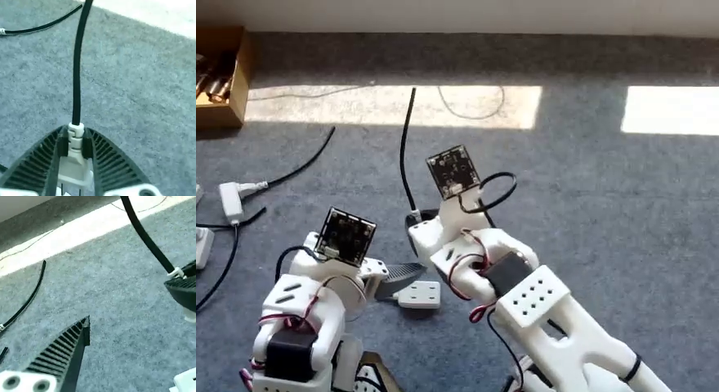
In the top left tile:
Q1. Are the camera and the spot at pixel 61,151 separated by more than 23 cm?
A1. No.

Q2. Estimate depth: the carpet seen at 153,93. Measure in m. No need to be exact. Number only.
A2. 0.22

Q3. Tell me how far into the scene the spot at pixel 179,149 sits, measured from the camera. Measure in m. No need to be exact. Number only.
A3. 0.20

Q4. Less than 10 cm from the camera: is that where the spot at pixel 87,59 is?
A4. No.

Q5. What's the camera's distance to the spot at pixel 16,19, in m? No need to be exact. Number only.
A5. 0.30

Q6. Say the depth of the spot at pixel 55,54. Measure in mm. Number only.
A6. 261

